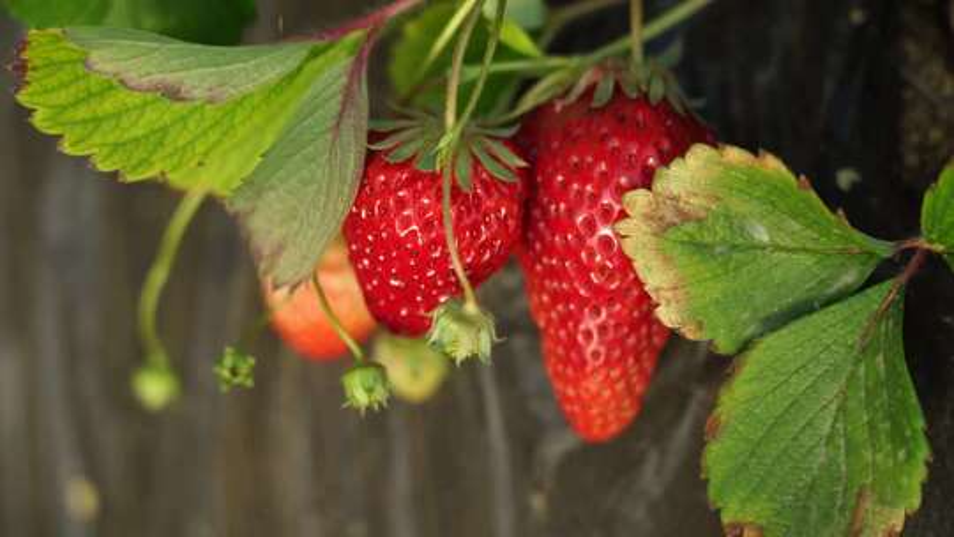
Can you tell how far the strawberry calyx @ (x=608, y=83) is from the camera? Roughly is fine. I'd estimate 35 cm.
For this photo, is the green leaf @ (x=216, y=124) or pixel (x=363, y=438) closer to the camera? Looks like the green leaf @ (x=216, y=124).
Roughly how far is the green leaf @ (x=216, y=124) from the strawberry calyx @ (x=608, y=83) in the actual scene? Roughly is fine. It comes to 7 cm.
